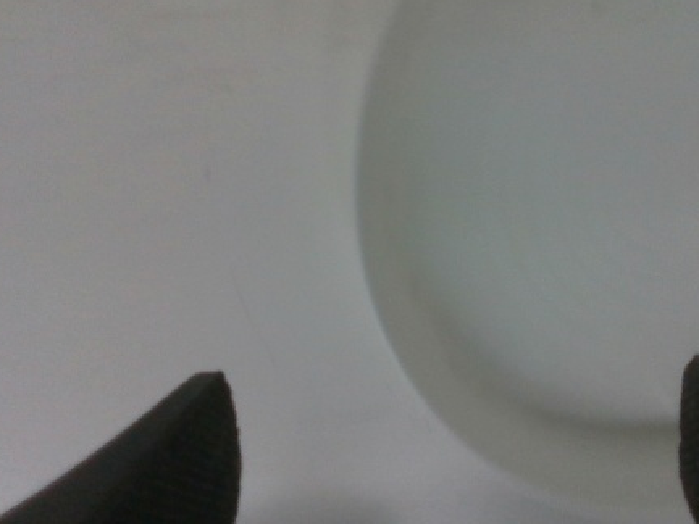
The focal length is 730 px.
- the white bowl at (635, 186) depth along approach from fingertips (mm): 82
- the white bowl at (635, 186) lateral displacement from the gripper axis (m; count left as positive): -0.047
